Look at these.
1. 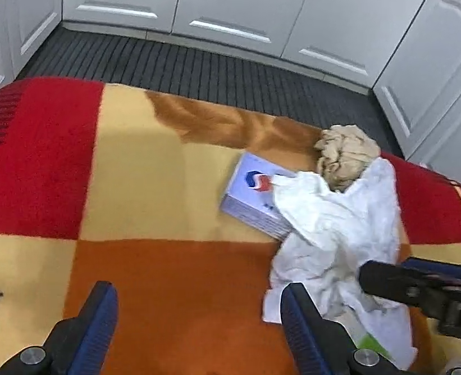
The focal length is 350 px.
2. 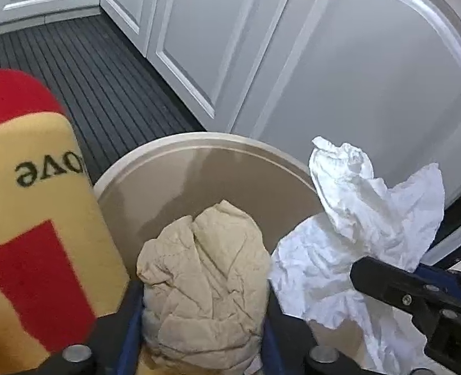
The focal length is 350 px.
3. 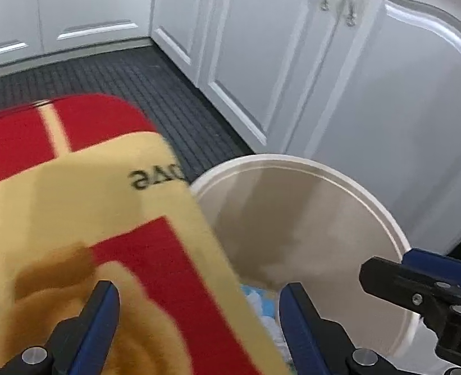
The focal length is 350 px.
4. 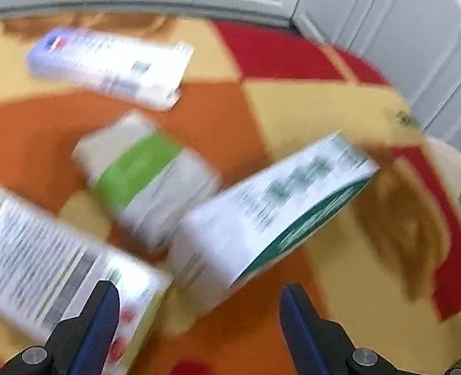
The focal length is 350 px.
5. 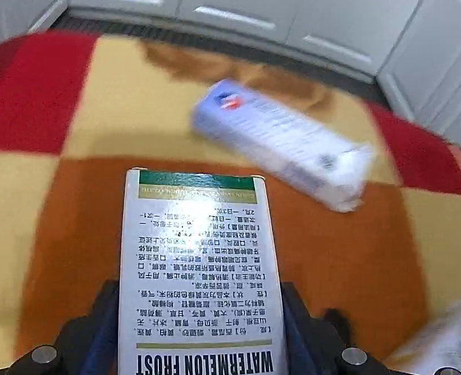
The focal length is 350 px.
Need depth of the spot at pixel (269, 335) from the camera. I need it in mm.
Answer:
96
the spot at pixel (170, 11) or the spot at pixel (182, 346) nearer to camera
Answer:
spot at pixel (182, 346)
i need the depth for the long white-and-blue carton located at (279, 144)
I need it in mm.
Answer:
217
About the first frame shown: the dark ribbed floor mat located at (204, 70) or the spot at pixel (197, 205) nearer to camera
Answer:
spot at pixel (197, 205)
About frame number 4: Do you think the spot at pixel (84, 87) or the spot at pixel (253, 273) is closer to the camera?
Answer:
spot at pixel (253, 273)
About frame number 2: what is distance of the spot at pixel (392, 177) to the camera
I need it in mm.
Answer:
527
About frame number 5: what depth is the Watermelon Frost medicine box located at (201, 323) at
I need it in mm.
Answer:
93
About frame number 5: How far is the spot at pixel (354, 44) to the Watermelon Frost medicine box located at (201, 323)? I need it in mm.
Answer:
1505
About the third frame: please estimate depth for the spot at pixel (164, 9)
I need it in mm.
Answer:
1210
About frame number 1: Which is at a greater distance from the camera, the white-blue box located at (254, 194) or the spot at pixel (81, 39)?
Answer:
spot at pixel (81, 39)
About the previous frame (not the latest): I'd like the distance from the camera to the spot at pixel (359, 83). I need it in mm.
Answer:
338
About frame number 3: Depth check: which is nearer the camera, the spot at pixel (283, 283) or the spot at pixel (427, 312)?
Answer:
spot at pixel (427, 312)
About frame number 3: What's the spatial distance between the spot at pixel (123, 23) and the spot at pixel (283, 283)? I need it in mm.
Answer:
1226
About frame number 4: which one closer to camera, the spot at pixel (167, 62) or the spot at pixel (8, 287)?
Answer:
spot at pixel (8, 287)
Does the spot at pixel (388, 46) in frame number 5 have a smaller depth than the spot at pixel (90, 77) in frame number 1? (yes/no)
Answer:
no
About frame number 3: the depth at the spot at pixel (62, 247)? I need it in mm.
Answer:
191
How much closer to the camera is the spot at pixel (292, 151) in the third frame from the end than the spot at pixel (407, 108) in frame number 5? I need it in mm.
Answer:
365
